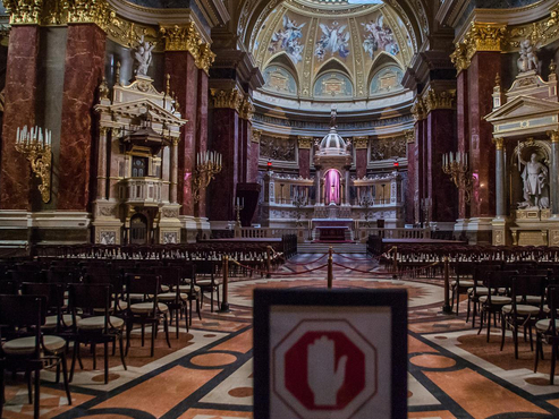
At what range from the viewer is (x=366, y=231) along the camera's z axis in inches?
1005

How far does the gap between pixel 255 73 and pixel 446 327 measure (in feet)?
84.7

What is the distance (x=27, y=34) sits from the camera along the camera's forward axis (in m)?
15.3

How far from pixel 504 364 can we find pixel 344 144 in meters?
30.5

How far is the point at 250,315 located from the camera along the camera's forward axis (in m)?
7.92

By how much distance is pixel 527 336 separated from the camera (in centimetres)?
607

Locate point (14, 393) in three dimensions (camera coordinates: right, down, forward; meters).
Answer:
(-2.34, 1.65, 4.39)

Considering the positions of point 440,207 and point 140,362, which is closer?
point 140,362

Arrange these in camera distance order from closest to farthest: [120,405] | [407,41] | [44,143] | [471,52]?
[120,405] < [44,143] < [471,52] < [407,41]

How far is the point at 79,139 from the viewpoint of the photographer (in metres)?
15.3

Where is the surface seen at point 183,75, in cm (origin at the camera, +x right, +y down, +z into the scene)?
(-380, -540, 1897)

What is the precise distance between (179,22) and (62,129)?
22.0 feet

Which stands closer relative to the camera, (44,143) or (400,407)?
(400,407)

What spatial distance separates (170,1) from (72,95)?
251 inches

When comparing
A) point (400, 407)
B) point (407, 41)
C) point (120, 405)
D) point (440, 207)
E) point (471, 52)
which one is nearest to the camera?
point (400, 407)

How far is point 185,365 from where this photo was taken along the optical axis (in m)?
5.07

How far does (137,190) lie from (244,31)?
50.4 feet

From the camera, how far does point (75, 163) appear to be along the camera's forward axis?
15233mm

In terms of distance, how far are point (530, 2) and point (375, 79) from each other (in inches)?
883

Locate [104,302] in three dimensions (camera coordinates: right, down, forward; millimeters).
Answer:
(-1685, 915, 4700)

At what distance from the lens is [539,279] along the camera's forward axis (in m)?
5.04

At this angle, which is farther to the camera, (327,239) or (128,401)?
(327,239)

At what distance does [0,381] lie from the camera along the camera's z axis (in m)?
3.70
